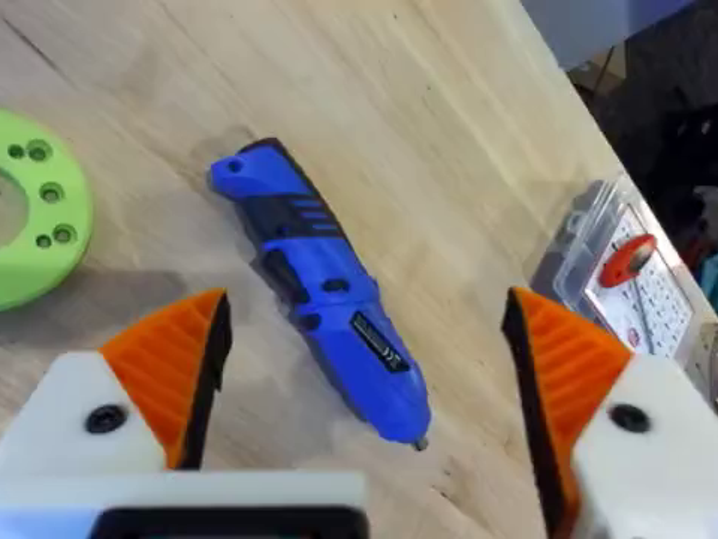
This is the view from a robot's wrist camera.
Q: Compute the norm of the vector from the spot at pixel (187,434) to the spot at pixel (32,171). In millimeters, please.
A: 176 millimeters.
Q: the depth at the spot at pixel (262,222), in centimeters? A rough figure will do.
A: 29 centimeters.
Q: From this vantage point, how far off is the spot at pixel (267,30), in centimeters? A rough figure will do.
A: 32 centimeters.
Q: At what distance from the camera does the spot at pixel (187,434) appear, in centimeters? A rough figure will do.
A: 12 centimeters.
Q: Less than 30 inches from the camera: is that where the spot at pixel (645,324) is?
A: Yes.
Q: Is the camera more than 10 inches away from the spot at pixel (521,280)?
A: Yes.
